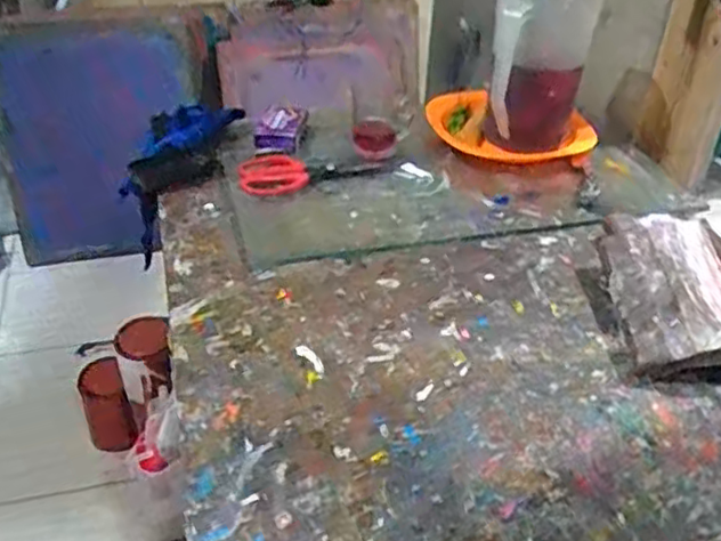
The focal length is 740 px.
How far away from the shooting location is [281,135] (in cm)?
106.1

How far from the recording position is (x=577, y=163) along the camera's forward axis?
0.997m

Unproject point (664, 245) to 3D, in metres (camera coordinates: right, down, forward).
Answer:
(0.314, -0.025, 0.760)

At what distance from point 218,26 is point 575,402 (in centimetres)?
156.5

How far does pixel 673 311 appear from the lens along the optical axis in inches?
27.44

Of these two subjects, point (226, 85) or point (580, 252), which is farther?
point (226, 85)

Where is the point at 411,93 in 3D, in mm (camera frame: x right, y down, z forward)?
(148, -516, 2141)

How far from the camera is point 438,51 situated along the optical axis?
239.2 centimetres

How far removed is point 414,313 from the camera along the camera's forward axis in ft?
2.455

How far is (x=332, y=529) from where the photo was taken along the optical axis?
21.08 inches

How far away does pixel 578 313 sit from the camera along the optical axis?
751 mm

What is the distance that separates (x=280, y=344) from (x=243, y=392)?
66 millimetres

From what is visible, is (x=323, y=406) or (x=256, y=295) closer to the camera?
(x=323, y=406)

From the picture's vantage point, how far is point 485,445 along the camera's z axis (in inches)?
23.84

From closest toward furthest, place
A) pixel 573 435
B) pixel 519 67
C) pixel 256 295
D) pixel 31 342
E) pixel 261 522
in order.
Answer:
pixel 261 522 < pixel 573 435 < pixel 256 295 < pixel 519 67 < pixel 31 342

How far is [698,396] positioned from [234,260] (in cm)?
47.7

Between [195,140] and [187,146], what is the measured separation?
17 millimetres

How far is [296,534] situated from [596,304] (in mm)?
399

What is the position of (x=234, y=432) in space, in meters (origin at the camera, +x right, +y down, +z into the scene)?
(-0.104, 0.133, 0.608)

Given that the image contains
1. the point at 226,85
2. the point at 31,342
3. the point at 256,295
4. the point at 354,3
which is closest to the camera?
the point at 256,295

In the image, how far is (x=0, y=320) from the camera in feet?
5.608

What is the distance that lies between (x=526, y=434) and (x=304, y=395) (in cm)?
19.4

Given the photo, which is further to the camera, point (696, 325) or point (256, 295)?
point (256, 295)
